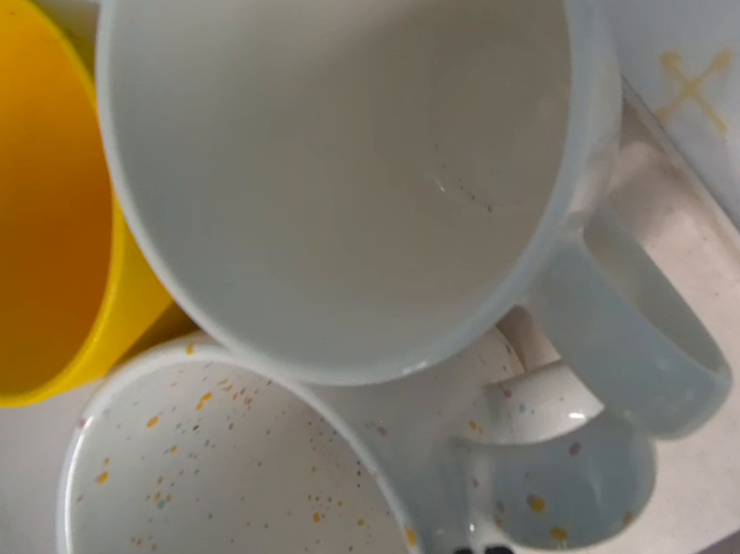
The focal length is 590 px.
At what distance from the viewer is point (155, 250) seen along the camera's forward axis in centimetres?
10.5

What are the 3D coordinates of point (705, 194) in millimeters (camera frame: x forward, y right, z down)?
(145, 91, -21)

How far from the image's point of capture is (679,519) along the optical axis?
0.166 m

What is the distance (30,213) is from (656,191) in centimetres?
17.4

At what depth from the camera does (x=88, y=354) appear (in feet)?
0.419

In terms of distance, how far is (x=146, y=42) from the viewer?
3.90 inches

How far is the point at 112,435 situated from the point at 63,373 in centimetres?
1.6

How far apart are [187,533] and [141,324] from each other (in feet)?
0.177

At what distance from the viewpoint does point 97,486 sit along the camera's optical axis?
13.9cm

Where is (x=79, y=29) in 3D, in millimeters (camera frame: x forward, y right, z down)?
(115, -51, -42)

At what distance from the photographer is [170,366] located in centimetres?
13.2

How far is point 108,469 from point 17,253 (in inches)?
2.63

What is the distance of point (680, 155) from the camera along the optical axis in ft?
0.495

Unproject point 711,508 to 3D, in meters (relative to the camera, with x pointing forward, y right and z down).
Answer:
(0.161, 0.101, 0.064)

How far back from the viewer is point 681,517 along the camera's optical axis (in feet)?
0.544

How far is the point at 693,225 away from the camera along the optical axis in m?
0.153

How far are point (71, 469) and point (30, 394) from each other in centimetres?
1.7

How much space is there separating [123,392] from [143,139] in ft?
0.174
